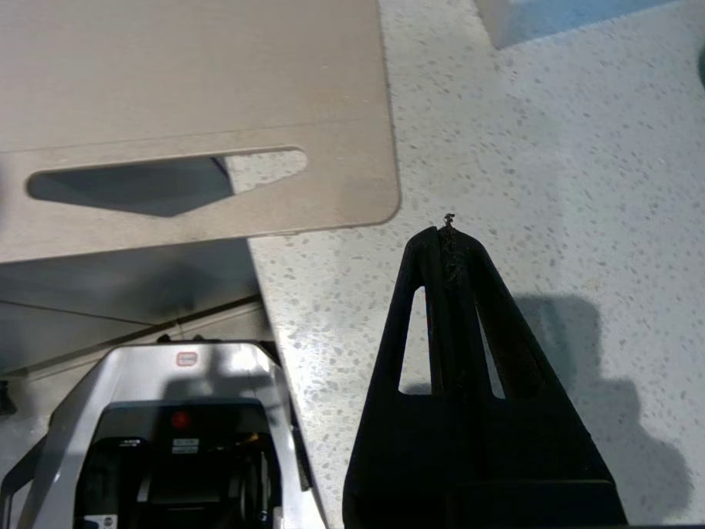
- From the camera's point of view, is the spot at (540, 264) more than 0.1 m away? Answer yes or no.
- Yes
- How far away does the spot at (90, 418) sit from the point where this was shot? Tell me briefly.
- Seen from the camera, the spot at (90, 418) lies at a depth of 0.851 m.
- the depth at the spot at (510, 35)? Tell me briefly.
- Measured from the camera, the spot at (510, 35) is 0.285 m away.
